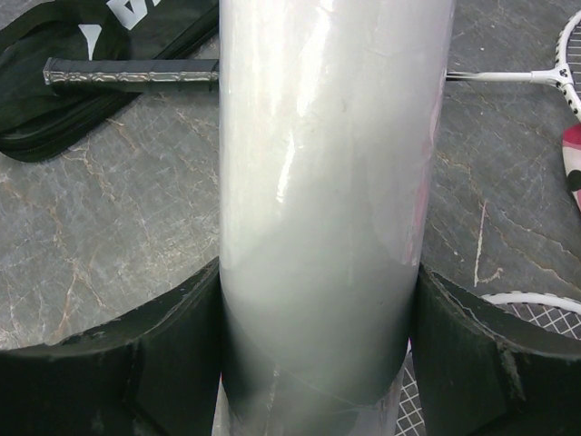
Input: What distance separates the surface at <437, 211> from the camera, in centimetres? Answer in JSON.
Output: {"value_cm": 30}
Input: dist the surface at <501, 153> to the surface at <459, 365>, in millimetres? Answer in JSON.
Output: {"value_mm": 273}
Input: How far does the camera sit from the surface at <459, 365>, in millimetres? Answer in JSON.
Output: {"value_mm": 83}
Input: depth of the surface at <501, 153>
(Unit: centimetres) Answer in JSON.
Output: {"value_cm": 31}
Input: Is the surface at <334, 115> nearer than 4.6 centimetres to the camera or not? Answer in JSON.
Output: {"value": false}
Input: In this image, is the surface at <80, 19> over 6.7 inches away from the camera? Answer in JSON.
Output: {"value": true}
